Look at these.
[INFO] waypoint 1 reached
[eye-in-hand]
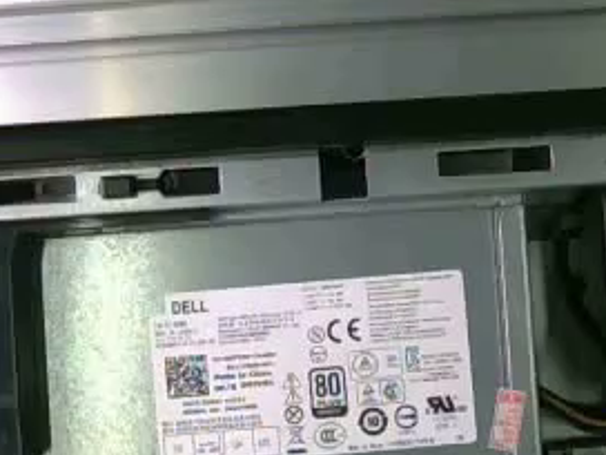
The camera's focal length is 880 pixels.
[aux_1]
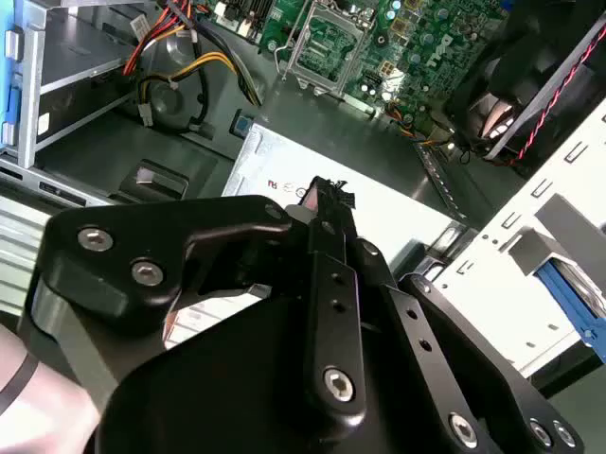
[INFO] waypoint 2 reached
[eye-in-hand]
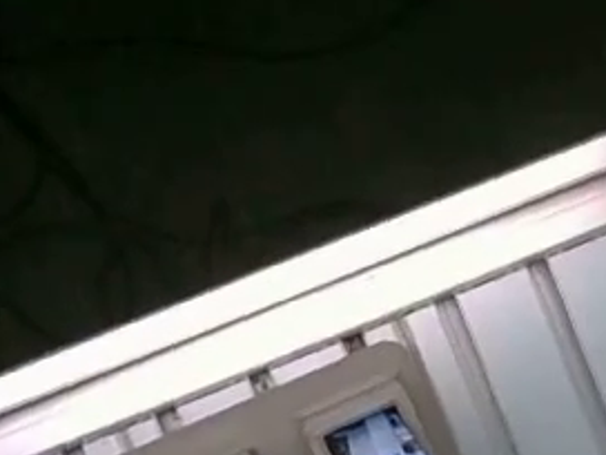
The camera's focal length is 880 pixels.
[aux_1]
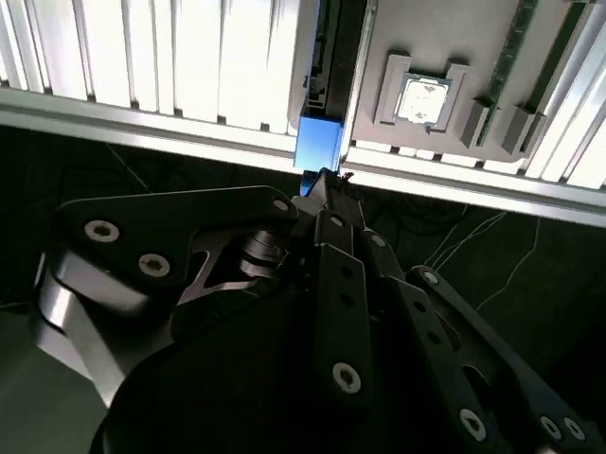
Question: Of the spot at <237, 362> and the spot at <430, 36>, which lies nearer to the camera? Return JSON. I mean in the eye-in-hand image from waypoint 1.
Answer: {"result": "spot at <237, 362>"}

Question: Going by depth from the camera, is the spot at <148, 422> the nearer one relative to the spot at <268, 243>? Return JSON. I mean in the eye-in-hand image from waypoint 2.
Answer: {"result": true}

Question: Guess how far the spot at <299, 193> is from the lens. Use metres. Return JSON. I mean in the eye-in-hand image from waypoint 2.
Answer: {"result_m": 1.192}

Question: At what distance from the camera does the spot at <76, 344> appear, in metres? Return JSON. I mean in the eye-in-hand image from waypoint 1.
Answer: {"result_m": 0.216}

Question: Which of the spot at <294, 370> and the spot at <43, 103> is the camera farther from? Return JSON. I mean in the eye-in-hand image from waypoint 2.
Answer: {"result": "spot at <43, 103>"}

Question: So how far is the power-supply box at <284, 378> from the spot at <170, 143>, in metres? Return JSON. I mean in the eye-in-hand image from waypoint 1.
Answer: {"result_m": 0.062}

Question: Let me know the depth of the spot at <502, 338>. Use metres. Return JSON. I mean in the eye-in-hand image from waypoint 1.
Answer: {"result_m": 0.213}

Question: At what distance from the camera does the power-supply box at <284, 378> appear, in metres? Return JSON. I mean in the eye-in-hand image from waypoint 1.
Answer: {"result_m": 0.214}

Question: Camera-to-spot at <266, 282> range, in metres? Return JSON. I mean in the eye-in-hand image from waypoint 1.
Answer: {"result_m": 0.215}

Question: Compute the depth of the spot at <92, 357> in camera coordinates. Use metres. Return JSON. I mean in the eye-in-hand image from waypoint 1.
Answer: {"result_m": 0.216}

